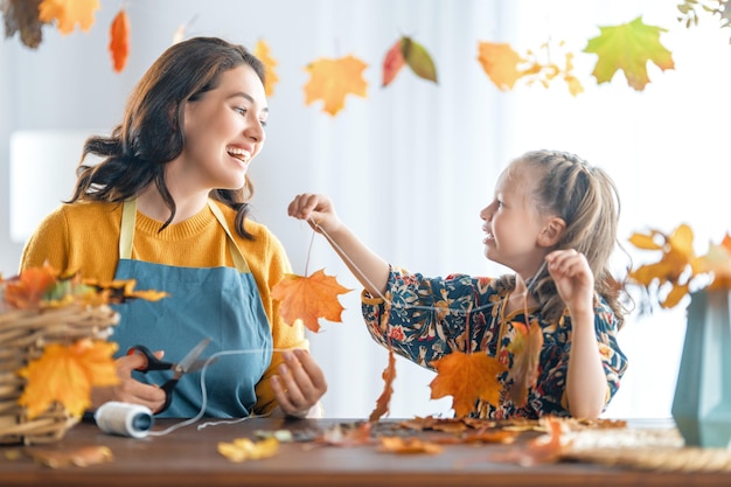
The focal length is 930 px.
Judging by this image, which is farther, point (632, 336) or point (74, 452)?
point (632, 336)

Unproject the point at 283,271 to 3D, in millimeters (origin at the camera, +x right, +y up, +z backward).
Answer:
(-165, -56, -1864)

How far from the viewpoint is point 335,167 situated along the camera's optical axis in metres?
3.02

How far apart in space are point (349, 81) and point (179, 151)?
1.73 feet

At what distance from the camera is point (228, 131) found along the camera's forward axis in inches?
69.8

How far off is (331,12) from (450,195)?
71cm

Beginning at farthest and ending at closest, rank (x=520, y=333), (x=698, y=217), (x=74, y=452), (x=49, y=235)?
(x=698, y=217)
(x=49, y=235)
(x=520, y=333)
(x=74, y=452)

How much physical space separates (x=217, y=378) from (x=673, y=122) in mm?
1704

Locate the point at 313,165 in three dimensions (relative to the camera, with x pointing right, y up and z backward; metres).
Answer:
(-0.17, 0.25, -3.03)

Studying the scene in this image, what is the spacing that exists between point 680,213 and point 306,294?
1566 mm

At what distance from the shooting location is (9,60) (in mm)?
3146

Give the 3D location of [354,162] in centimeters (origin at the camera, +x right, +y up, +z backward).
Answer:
(-4, 26, -301)

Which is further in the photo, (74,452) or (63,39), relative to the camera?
(63,39)

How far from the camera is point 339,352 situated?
2990mm

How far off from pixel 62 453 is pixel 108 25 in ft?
7.70

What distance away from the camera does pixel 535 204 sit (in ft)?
5.34

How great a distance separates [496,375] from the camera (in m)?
1.46

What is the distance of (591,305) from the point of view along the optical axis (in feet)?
4.49

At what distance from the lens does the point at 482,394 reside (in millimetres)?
1440

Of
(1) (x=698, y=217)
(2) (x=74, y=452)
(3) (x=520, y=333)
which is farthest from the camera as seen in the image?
(1) (x=698, y=217)

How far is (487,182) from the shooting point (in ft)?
9.67

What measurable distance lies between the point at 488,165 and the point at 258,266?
130 centimetres

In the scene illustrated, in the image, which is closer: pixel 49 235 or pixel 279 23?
pixel 49 235
